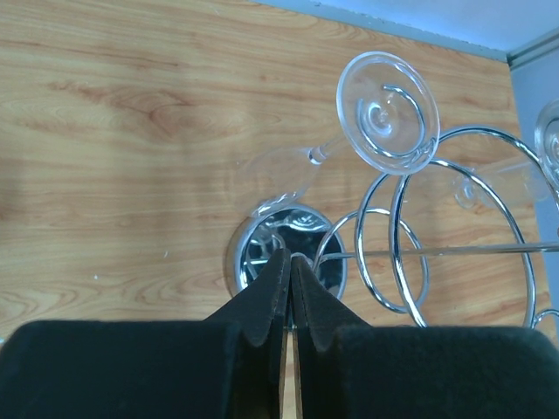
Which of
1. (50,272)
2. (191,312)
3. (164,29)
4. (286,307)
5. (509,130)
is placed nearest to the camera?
(286,307)

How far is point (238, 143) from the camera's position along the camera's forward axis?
424mm

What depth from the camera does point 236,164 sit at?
42.0cm

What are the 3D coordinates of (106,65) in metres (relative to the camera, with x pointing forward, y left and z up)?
(0.370, 0.168, 0.141)

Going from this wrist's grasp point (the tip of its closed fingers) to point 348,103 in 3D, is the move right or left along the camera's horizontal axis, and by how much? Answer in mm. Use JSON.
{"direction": "right", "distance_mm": 29}

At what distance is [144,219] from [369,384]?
0.363 m

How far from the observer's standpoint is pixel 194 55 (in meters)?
0.414

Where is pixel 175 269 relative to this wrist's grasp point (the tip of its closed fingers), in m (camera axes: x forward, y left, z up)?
(0.224, 0.106, -0.039)

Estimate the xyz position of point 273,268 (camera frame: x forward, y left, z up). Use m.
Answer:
(0.121, 0.002, -0.019)

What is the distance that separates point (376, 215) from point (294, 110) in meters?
0.176

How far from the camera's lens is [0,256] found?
0.310 meters

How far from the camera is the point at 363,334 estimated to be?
0.109ft

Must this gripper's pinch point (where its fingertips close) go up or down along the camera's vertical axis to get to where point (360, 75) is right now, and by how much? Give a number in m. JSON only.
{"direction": "up", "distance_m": 0.086}

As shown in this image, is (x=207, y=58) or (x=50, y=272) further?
(x=207, y=58)

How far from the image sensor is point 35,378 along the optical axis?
0.103ft

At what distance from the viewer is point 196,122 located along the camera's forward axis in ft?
1.330

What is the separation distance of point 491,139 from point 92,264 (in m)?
0.653

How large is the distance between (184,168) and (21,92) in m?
0.153

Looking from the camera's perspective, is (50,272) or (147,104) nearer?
(50,272)

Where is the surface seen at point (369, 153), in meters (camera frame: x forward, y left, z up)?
(0.180, -0.043, 0.027)

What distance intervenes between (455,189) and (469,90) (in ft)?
0.639

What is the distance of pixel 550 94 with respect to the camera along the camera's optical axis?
71.5cm

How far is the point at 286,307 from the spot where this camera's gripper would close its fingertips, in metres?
0.055

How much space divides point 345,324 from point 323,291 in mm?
22

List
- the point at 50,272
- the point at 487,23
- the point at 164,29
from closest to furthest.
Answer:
the point at 50,272 → the point at 164,29 → the point at 487,23

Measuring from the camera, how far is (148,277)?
1.182ft

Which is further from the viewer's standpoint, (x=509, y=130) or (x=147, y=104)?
(x=509, y=130)
